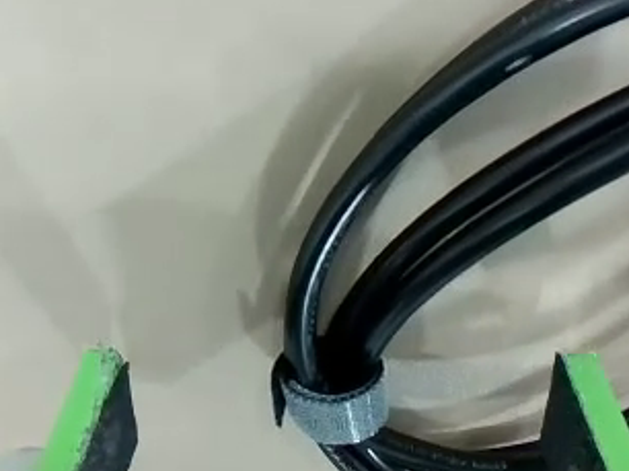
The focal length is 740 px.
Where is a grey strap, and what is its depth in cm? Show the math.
Location: (346, 418)
Edges: (288, 413), (386, 404)
Span in the image = sqrt((386 - 288)^2 + (413 - 404)^2) = 98 px
Real span: about 1.9 cm
Distance from the camera = focal length * real span / span in the image = 740 * 1.9 / 98 = 14.3 cm
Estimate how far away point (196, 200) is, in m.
0.129
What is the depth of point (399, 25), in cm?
11.5
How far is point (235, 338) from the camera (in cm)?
14.5
